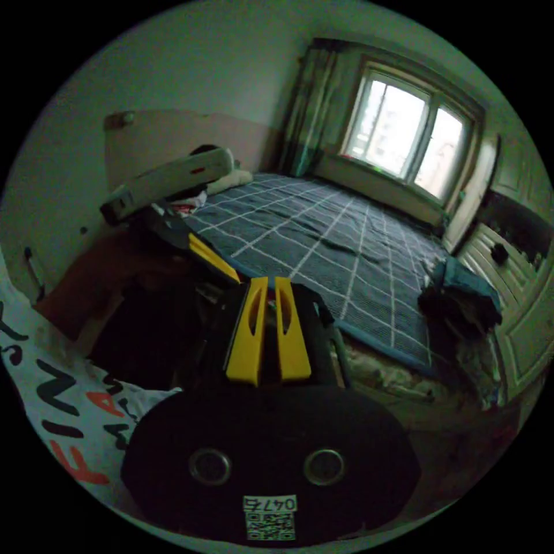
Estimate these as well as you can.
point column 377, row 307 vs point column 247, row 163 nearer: Point column 377, row 307
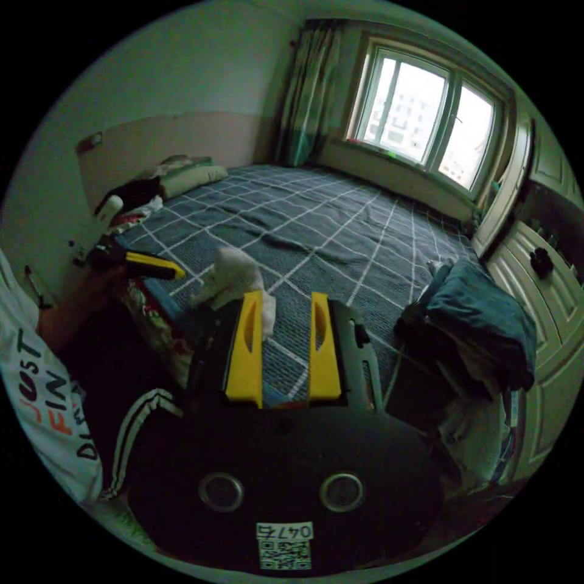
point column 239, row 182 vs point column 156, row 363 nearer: Point column 156, row 363
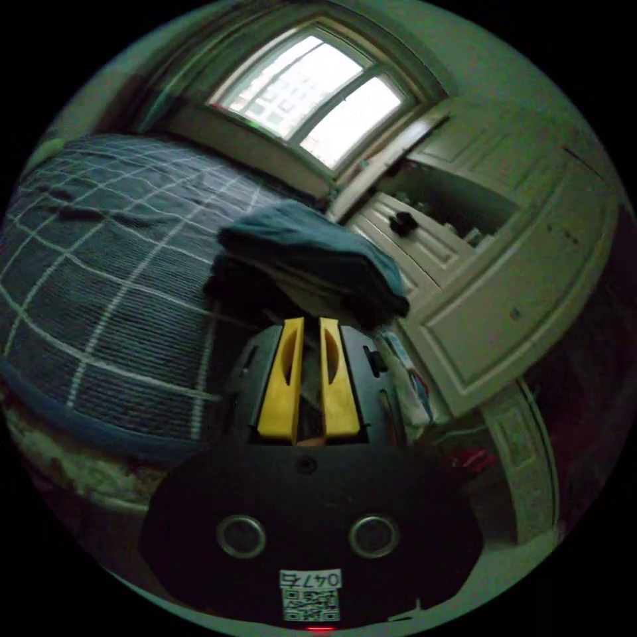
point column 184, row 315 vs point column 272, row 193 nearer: Point column 184, row 315
